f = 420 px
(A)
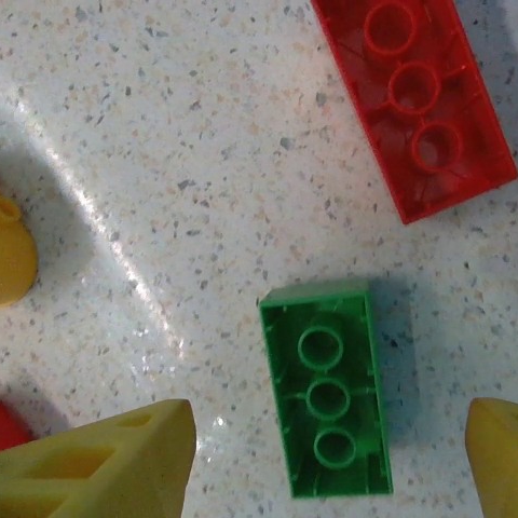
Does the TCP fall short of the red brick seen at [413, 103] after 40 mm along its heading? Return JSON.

{"value": true}

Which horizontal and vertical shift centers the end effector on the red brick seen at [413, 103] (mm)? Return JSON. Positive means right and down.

{"right_mm": 24, "down_mm": -60}

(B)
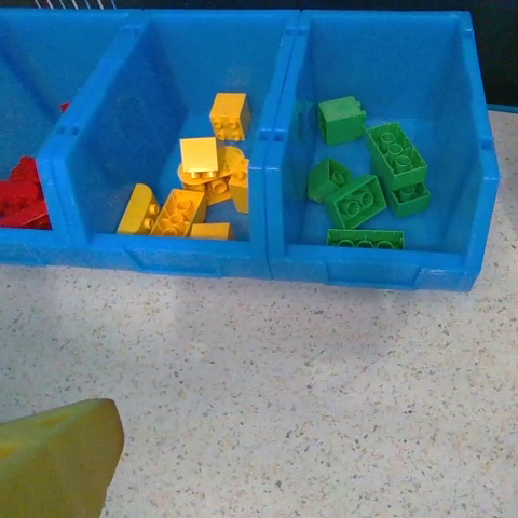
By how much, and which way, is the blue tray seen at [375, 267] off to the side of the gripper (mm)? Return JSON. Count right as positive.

{"right_mm": 36}

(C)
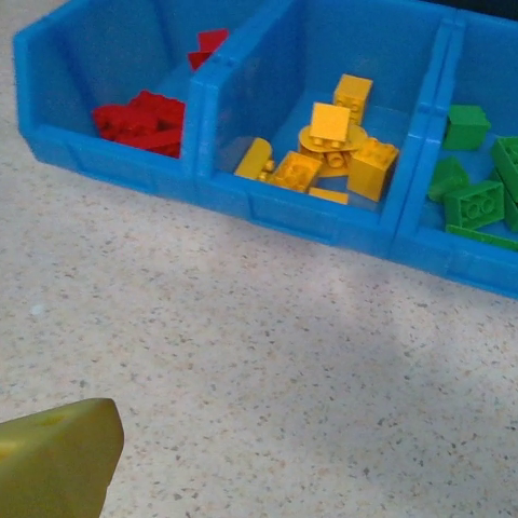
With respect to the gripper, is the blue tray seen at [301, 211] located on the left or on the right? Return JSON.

{"value": "left"}

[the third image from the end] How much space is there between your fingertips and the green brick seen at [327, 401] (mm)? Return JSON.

{"value_mm": 39}

